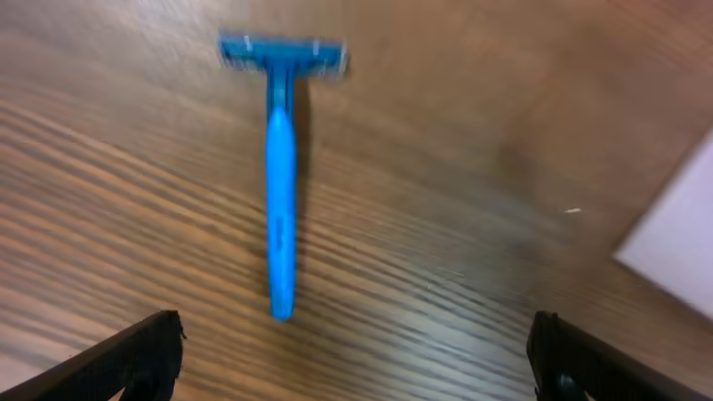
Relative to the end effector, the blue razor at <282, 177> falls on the left.
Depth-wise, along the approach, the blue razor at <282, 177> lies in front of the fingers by 0.049 m.
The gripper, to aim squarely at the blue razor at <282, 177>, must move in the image up.
